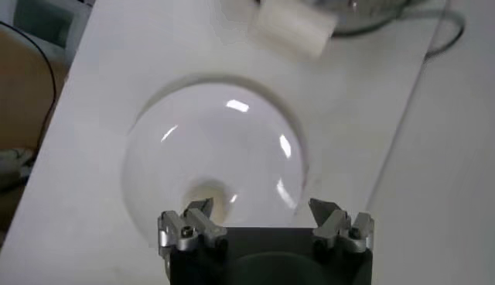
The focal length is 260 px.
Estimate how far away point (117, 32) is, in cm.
42.3
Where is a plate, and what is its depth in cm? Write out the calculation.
Location: (193, 132)
Edges: (124, 168), (302, 146)
Span in pixels = sqrt((302 - 124)^2 + (168 - 146)^2) = 179 px
Actual span: about 30.4 cm
Depth = focal length * actual span / span in pixels = 260 * 30.4 / 179 = 44.2 cm
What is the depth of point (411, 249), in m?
0.455
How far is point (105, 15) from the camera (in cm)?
41.8
